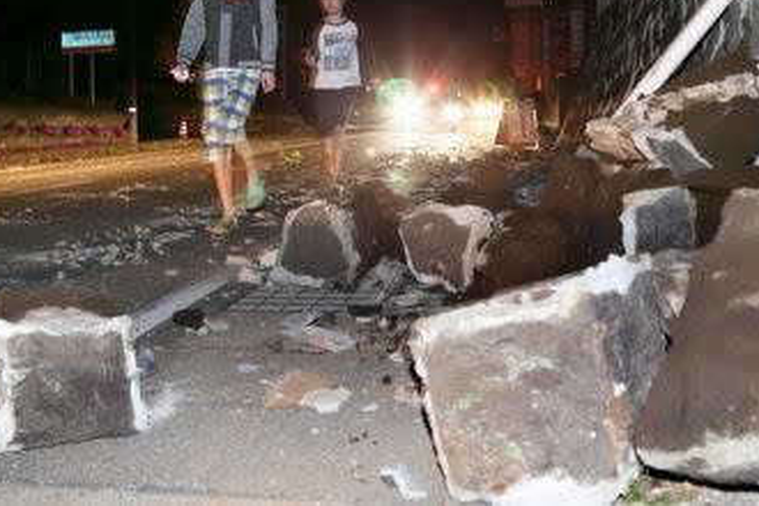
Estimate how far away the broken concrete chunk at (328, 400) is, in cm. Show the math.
Opposite edges: (298, 402), (349, 397)
Real size ≈ 18.1 cm
Size in pixels = sqrt((349 - 298)^2 + (402 - 397)^2) = 51 px
Focal length ≈ 950 px
Depth = focal length * real size / size in pixels = 950 * 18.1 / 51 = 337.2 cm
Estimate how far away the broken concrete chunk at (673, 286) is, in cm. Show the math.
Opposite edges: (665, 250), (677, 316)
Real size ≈ 21.6 cm
Size in pixels = sqrt((677 - 665)^2 + (316 - 250)^2) = 67 px
Depth = focal length * real size / size in pixels = 950 * 21.6 / 67 = 306.3 cm
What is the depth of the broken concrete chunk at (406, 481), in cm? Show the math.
Opposite edges: (385, 466), (423, 499)
Real size ≈ 14.2 cm
Size in pixels = sqrt((423 - 385)^2 + (499 - 466)^2) = 50 px
Depth = focal length * real size / size in pixels = 950 * 14.2 / 50 = 269.8 cm
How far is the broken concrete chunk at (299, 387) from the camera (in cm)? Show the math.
Opposite edges: (266, 405), (327, 374)
Real size ≈ 24.8 cm
Size in pixels = sqrt((327 - 266)^2 + (405 - 374)^2) = 68 px
Depth = focal length * real size / size in pixels = 950 * 24.8 / 68 = 346.5 cm
